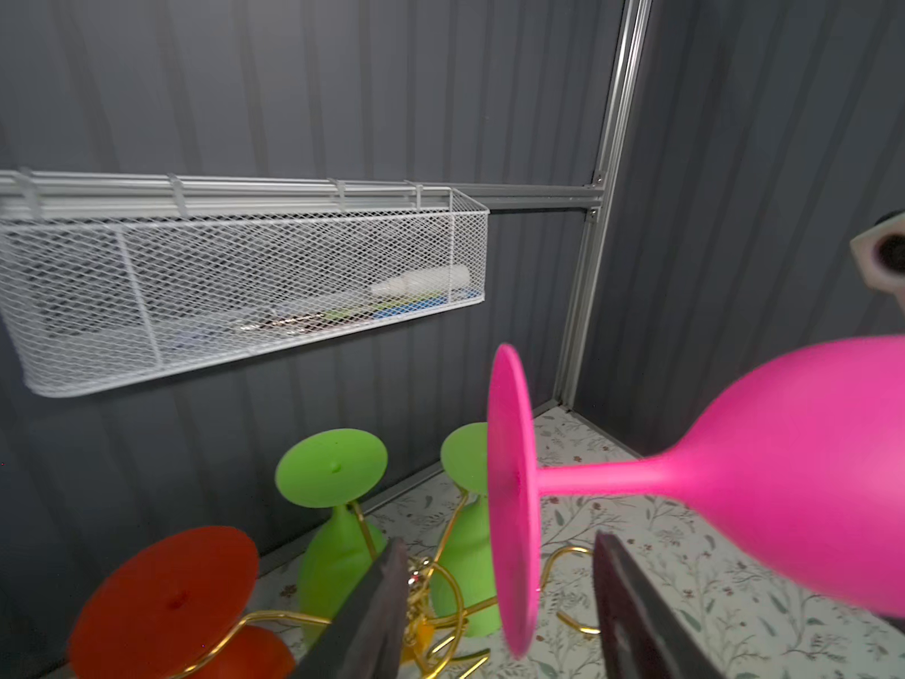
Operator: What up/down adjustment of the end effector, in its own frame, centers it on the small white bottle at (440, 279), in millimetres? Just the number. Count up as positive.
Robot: -59
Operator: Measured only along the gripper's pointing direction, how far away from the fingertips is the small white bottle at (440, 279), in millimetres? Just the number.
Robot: 388
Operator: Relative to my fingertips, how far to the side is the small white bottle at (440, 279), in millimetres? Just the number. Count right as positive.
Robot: -67
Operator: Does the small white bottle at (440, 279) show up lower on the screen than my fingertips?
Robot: no
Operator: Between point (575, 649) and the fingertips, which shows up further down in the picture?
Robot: point (575, 649)
